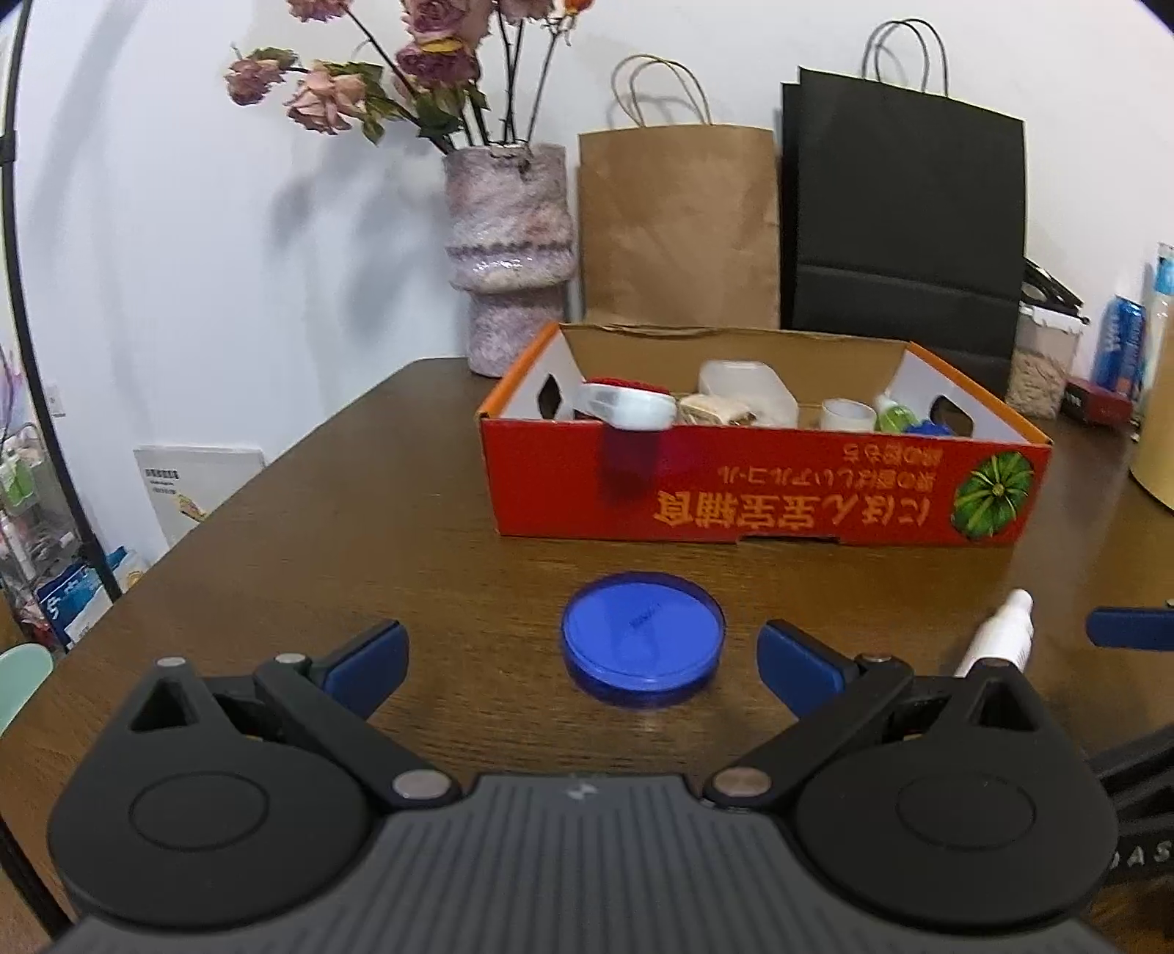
In 'the pink vase is ___ the camera than the round blue lid', which phrase, closer to or farther from, would make the sentence wrong?

closer to

To slide the black paper bag seen at (x=906, y=221) toward the centre of the photo, which side of it should I push, left or right?

right

